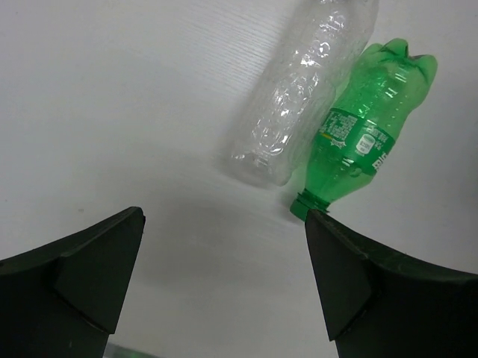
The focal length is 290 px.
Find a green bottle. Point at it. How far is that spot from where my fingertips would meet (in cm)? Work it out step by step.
Where the fingertips would meet: pixel (222, 214), depth ≈ 14.9 cm
Green bottle: pixel (390, 82), depth ≈ 22.4 cm
Ahead = object depth − fingertip depth = 22.4 − 14.9 = 7.5 cm
Right of the fingertips ≈ 12.7 cm
Down from the fingertips ≈ -9.3 cm
Distance = √(ahead² + right² + down²) = √(7.5² + 12.7² + (-9.3)²) = 17.4 cm
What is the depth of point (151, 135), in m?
0.278
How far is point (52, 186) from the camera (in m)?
0.287
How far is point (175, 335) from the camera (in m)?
0.317
